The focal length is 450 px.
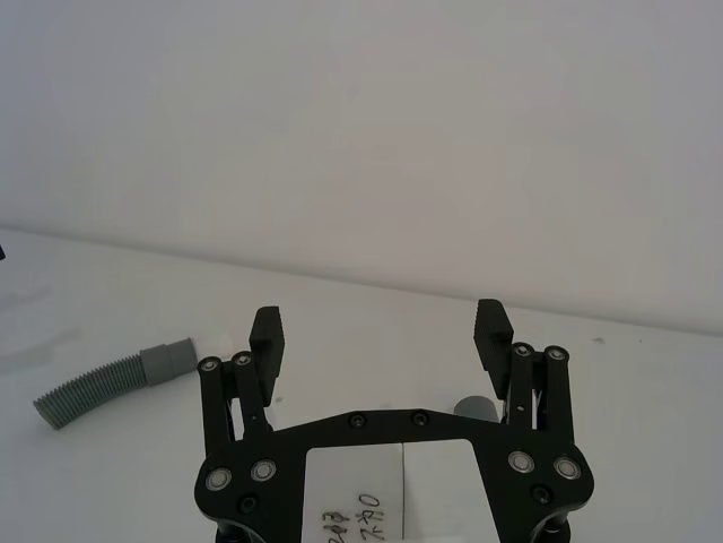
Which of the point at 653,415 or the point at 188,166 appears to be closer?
the point at 653,415

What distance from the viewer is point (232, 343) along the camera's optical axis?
13.91 inches

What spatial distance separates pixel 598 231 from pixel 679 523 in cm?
20.6

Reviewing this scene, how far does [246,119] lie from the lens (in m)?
0.391

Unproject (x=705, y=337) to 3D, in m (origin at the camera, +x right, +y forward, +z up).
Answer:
(0.293, 0.377, -0.057)

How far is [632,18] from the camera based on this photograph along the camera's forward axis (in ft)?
0.911

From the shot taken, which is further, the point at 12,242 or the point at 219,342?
the point at 12,242

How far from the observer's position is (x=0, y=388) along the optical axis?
33.0 cm

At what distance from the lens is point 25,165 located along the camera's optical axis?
1.611 feet

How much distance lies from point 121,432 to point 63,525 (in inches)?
2.30

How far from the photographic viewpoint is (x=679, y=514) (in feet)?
0.825

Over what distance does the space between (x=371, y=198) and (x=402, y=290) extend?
3.77 inches

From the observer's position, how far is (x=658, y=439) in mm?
298

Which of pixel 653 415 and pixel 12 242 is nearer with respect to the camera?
pixel 653 415

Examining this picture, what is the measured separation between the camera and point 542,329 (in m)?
0.386

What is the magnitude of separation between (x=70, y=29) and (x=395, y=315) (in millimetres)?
379

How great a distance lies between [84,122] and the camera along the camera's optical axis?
0.437 metres

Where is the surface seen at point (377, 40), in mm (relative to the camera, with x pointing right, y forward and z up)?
(10, 323, 169)

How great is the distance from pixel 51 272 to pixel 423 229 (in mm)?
394

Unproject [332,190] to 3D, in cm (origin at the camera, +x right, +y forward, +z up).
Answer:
(-2.8, 40.6, 7.4)

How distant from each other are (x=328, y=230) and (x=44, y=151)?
0.324 metres
